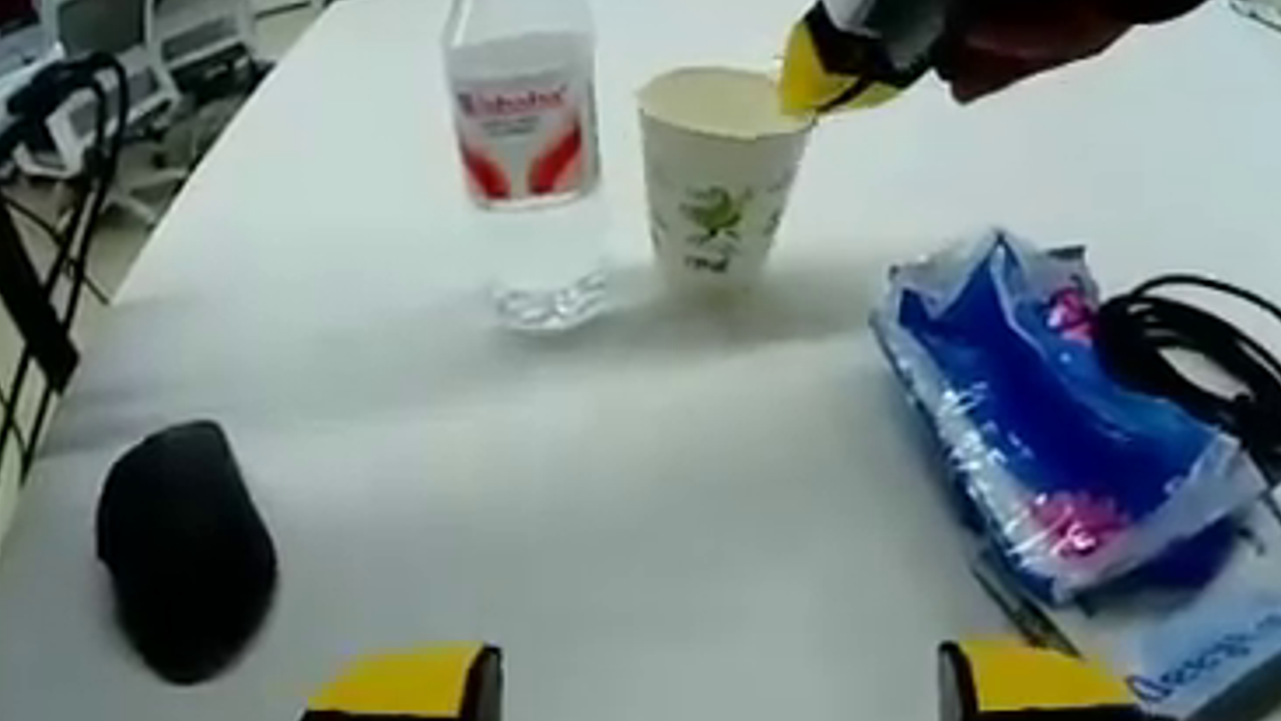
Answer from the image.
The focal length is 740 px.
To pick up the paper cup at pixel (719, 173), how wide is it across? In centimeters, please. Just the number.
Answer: 5.6
